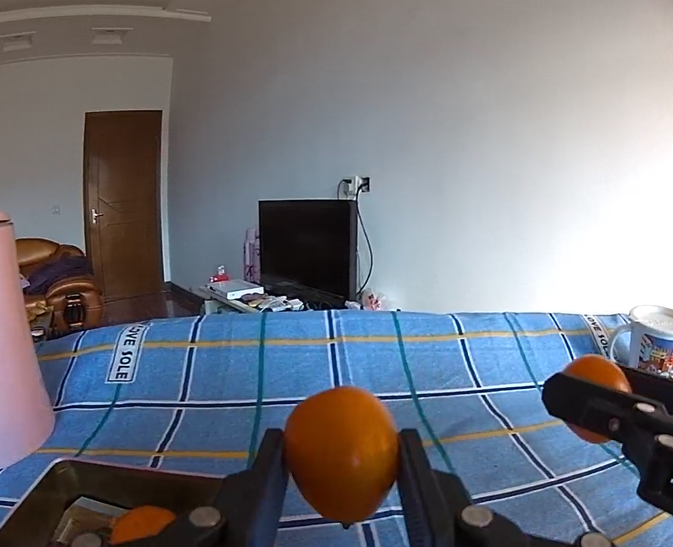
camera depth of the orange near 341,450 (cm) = 10
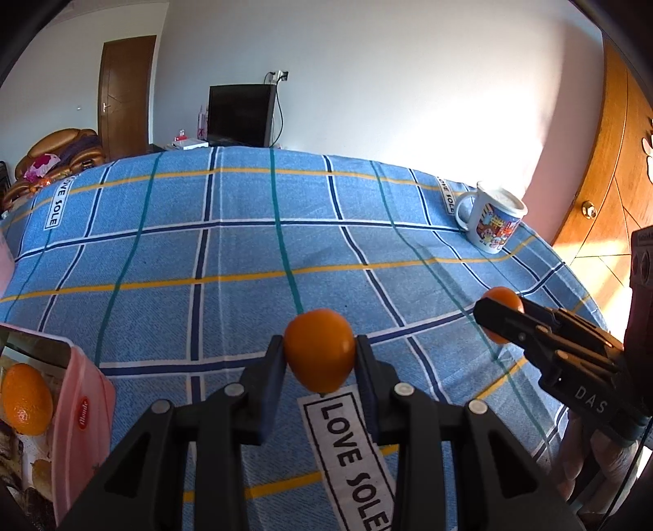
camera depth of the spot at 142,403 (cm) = 11
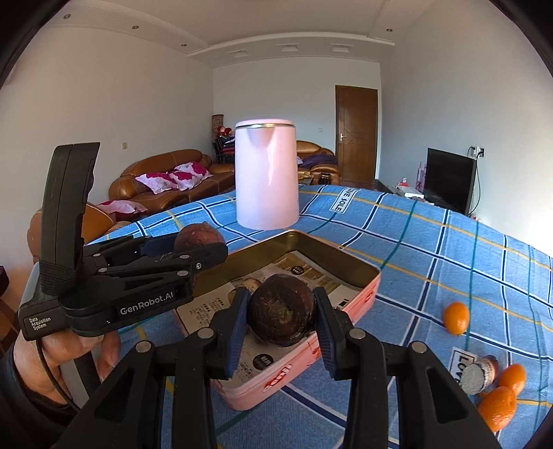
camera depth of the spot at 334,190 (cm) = 50
